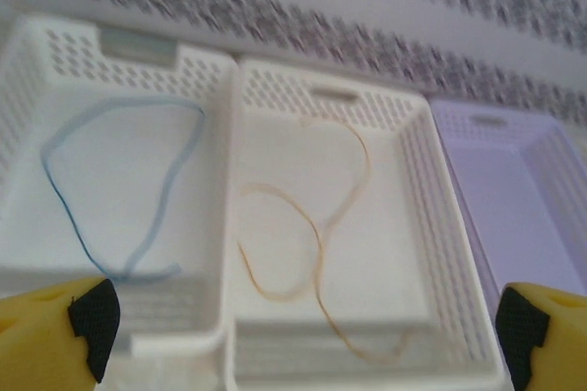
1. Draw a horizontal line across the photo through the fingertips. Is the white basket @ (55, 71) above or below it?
In the photo, the white basket @ (55, 71) is above the fingertips.
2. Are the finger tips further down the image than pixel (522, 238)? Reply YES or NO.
YES.
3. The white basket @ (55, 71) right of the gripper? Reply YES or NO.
NO
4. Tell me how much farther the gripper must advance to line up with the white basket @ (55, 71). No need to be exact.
Depth-wise, along the approach, the white basket @ (55, 71) lies in front of the fingers by 35cm.
